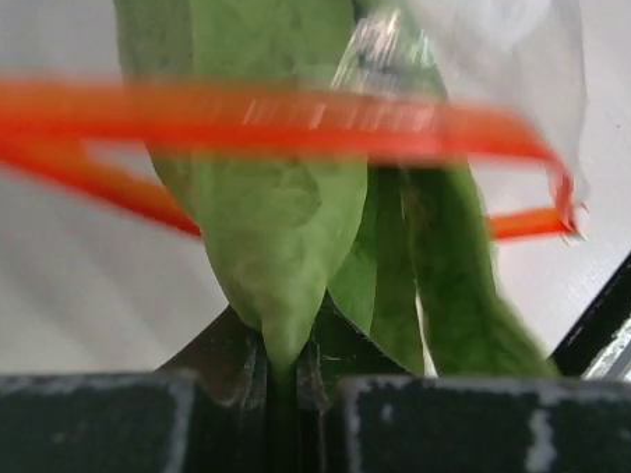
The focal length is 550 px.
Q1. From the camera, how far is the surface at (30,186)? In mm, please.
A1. 204 mm

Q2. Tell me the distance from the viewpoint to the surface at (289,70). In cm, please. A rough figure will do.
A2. 11 cm

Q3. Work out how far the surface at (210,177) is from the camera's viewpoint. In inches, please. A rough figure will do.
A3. 4 in

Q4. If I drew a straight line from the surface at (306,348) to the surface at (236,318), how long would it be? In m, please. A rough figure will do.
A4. 0.02 m

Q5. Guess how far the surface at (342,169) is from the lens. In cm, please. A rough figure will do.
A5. 11 cm

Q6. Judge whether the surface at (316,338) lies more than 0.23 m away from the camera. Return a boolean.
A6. False

